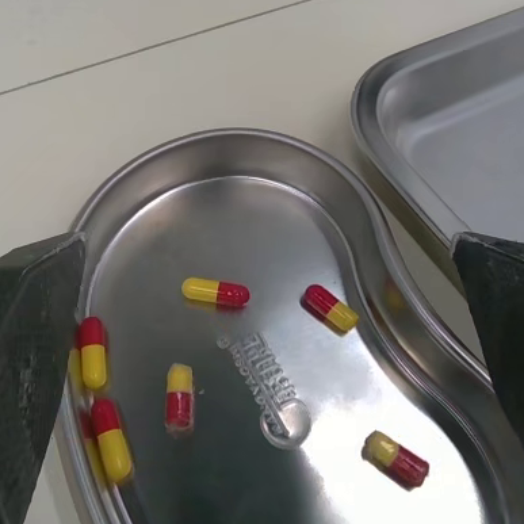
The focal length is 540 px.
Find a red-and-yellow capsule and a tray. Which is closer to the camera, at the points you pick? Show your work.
Red-and-yellow capsule: at (320, 299), depth ≈ 17.8 cm
Tray: at (256, 209), depth ≈ 20.2 cm
Comparison: 17.8 < 20.2
Closer to the camera: red-and-yellow capsule
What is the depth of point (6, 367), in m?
0.066
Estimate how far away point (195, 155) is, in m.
0.199
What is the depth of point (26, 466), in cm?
7.1
